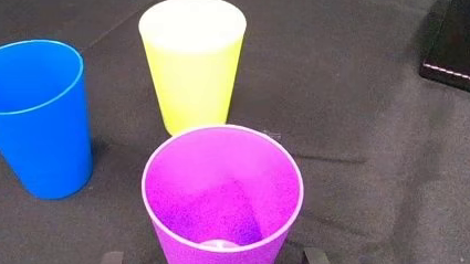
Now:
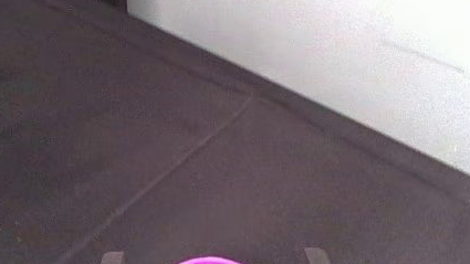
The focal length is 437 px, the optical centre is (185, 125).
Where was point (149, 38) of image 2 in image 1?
out of view
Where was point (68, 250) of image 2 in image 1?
hidden
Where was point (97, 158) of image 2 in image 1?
[77, 6]
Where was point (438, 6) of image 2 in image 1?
out of view
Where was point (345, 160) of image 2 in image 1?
out of view
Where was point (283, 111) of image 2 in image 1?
out of view
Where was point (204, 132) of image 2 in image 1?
out of view
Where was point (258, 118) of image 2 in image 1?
out of view
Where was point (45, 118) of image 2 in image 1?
out of view
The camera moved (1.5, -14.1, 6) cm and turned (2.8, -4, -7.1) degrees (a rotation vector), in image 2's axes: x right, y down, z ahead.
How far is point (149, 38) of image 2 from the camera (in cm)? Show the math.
Same point in image 1: out of view, so can't triangulate
Estimated depth ≈ 55.9 cm
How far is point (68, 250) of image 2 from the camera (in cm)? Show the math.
Same point in image 1: hidden, so can't triangulate
Estimated depth ≈ 32.5 cm
